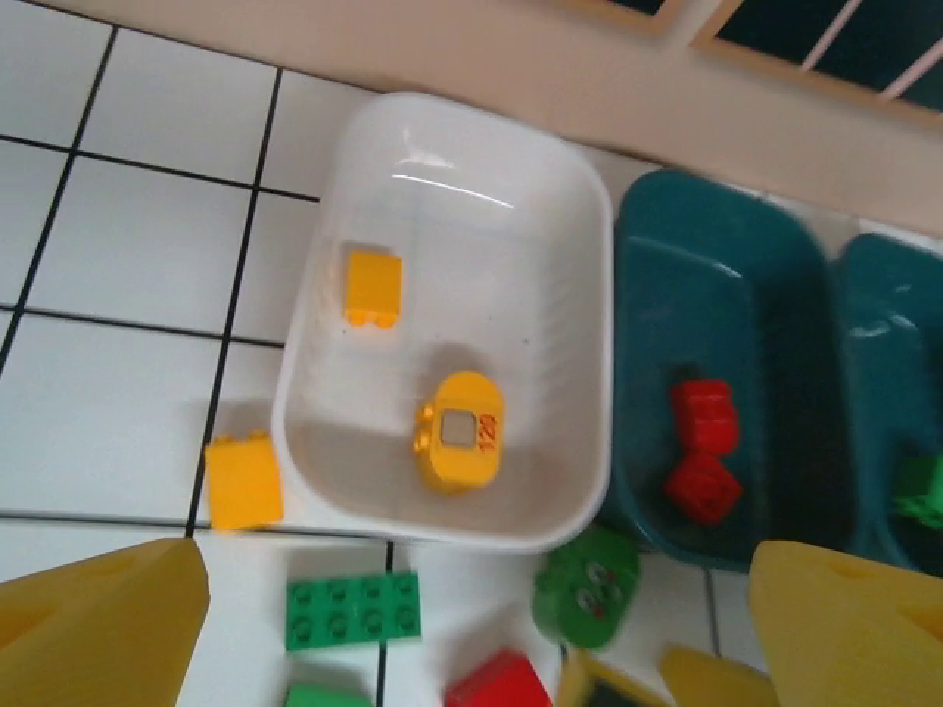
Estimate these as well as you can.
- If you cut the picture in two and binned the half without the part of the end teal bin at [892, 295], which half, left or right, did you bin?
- Left.
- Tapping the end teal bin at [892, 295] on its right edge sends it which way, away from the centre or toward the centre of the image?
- Toward the centre.
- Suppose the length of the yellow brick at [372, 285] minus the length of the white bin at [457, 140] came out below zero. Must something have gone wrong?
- No.
